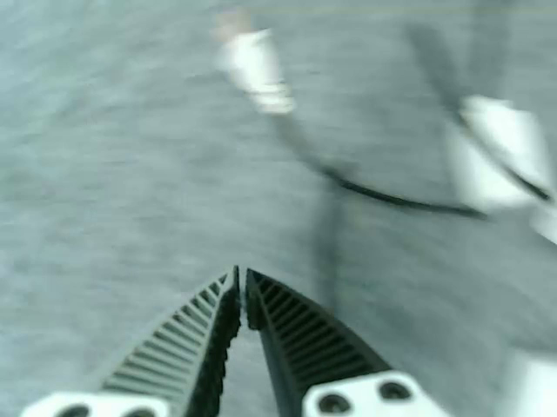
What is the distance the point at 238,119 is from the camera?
0.609 ft

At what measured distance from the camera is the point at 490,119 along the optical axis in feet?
0.61

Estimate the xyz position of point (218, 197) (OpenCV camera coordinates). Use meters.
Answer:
(-0.024, -0.003, 0.182)

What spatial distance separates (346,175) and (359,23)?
7.7 cm

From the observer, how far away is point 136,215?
17.7cm

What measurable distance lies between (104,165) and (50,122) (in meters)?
0.03

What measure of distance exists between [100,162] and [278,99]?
0.09 metres

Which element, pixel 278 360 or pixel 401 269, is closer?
pixel 278 360

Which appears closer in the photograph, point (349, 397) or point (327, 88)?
point (349, 397)

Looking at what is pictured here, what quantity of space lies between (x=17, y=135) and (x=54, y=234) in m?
0.05

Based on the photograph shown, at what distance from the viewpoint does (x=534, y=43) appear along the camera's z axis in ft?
0.69

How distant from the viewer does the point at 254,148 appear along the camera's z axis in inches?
7.31

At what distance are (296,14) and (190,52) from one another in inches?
2.17

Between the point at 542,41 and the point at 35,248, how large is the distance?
0.27m

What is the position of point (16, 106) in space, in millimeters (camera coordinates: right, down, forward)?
(-111, -43, 174)

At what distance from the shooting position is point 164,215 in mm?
178

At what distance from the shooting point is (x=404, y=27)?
201mm

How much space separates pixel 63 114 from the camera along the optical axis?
0.18 m

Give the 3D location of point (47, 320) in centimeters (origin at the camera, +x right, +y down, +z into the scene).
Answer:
(-9.5, 4.9, 17.0)

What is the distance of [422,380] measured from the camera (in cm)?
18.8

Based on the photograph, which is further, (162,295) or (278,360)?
(162,295)
